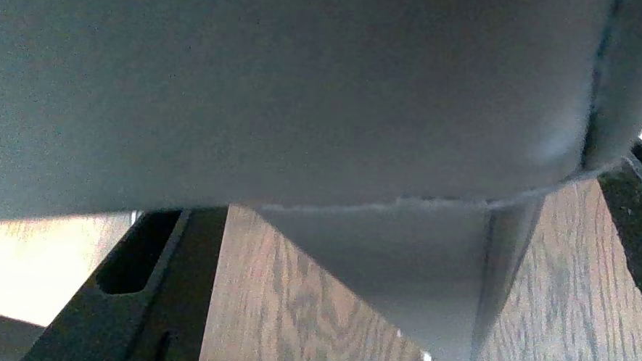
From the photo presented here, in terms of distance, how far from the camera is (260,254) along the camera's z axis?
2.027 ft

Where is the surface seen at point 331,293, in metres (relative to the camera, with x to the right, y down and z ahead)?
(0.014, 0.137, 0.574)

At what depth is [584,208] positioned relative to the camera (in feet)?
1.736

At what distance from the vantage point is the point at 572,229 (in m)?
0.524

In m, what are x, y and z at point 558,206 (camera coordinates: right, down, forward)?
(0.288, 0.033, 0.538)

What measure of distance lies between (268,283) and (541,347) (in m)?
0.328

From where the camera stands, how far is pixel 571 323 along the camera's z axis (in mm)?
489

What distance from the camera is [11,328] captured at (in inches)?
15.28

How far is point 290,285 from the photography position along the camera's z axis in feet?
1.940

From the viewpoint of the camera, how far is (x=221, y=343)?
0.589m

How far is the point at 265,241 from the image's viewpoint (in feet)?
2.054

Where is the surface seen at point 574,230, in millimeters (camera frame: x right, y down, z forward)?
(300, 60, 523)

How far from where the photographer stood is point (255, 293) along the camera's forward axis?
600 mm
